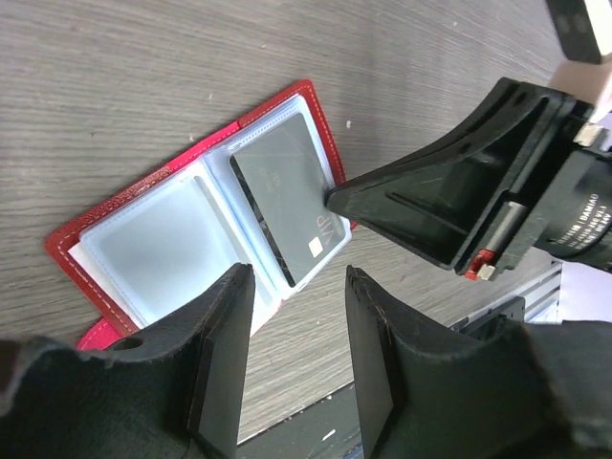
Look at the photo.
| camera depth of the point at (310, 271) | 0.23 m |
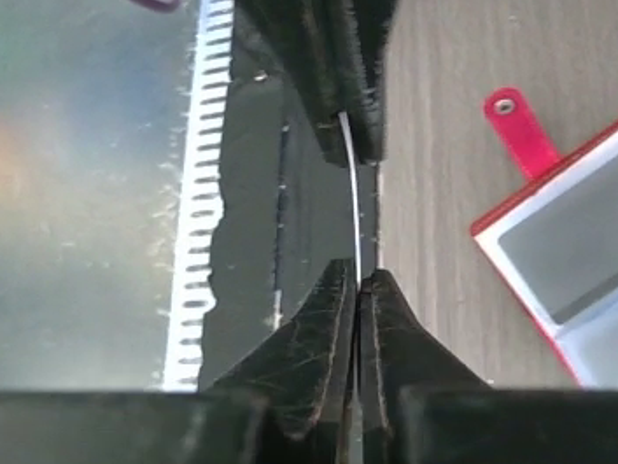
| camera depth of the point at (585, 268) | 0.32 m |
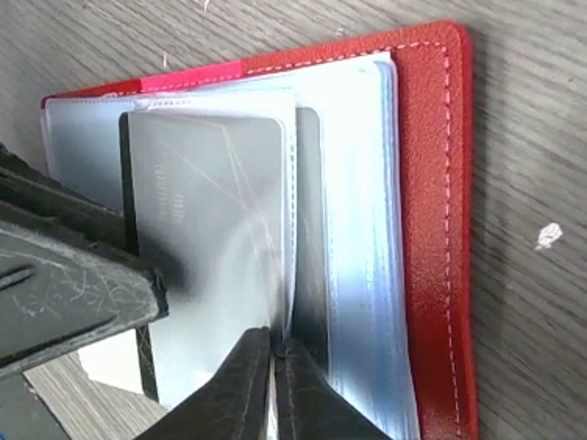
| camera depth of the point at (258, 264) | 0.15 m |
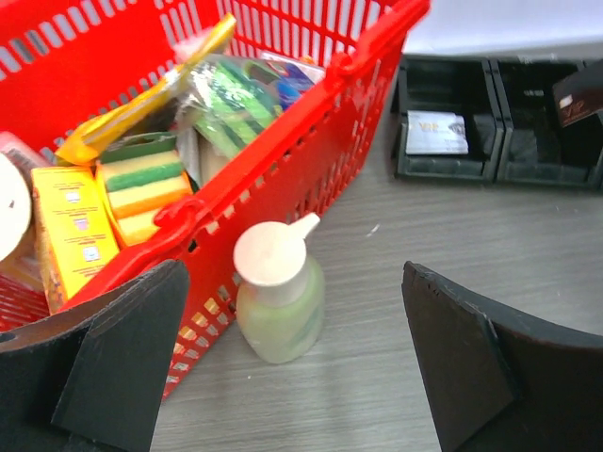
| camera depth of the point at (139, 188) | 0.31 m |
